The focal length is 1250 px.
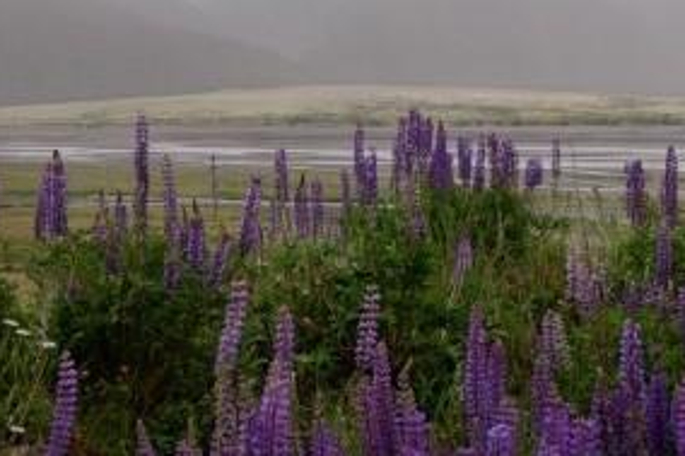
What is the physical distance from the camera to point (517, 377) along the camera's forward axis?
5.66 metres

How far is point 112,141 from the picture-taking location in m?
49.9

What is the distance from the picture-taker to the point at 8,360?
512cm

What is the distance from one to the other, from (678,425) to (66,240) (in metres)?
3.41

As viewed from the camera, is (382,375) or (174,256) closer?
(382,375)

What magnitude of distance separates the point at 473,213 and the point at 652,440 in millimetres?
4003

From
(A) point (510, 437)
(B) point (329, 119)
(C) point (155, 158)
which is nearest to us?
(A) point (510, 437)

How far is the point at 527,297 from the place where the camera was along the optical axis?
22.2 feet

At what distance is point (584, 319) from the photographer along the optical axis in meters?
5.78

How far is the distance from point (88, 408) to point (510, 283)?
300 cm

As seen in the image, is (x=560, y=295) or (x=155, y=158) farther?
(x=155, y=158)

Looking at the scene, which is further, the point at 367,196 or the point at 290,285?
the point at 367,196

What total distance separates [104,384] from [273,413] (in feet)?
6.91

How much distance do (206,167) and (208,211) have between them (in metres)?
13.8

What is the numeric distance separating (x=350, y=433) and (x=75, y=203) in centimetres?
1573

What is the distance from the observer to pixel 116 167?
30977mm

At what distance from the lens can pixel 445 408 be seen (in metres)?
5.42

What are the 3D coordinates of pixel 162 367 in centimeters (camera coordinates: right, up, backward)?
(-77, -60, -535)

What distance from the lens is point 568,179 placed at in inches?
1001

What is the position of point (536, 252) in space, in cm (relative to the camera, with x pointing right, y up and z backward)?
(116, -14, -759)

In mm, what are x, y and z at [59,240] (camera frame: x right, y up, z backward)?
(-1389, -60, -6053)

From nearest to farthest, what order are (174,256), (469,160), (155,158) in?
(174,256)
(469,160)
(155,158)

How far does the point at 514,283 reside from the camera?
23.7ft
